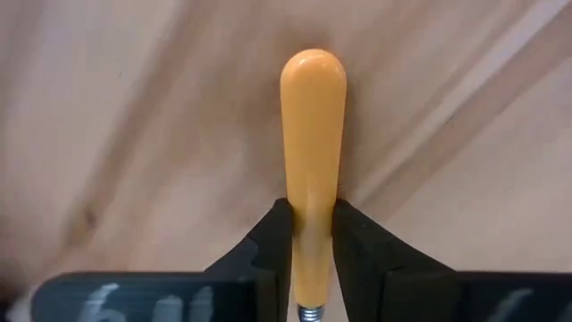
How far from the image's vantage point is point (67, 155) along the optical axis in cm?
11.4

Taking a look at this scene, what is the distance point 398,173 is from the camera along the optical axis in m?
0.117

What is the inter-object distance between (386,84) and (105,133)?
107mm

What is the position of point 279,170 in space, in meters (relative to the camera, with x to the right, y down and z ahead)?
(-0.004, 0.003, 0.120)

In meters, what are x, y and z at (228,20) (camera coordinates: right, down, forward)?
(-0.020, -0.048, 0.097)

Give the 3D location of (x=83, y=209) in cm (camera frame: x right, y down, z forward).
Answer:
(-8.8, 2.0, 12.4)

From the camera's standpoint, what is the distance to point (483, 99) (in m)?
0.104

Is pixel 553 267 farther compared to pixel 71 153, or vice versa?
pixel 553 267

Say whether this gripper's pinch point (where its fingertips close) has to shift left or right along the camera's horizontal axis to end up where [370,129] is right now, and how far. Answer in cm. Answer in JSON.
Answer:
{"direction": "right", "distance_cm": 2.1}

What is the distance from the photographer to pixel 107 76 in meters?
0.103

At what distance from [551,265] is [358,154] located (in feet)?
0.384

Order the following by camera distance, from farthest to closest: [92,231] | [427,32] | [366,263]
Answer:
[92,231] → [427,32] → [366,263]

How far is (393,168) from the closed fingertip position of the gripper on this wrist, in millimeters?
37

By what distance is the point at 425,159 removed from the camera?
0.377 ft

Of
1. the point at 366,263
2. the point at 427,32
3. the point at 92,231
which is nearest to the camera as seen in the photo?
the point at 366,263

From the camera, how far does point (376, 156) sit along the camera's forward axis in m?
0.114

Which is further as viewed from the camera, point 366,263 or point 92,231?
point 92,231

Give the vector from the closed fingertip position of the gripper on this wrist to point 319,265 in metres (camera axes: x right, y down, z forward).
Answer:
(0.003, 0.022, 0.007)

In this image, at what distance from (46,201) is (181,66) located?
3.34 inches

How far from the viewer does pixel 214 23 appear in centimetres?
9.7

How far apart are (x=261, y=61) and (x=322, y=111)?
0.032 meters

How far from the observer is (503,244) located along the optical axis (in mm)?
134

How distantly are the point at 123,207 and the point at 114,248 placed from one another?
2.3cm

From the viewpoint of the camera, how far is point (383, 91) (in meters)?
0.104

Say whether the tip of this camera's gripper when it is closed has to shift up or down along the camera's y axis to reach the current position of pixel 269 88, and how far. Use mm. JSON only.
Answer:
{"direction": "up", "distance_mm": 46}

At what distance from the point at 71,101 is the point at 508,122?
0.163m

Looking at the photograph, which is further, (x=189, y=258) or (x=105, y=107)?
(x=189, y=258)
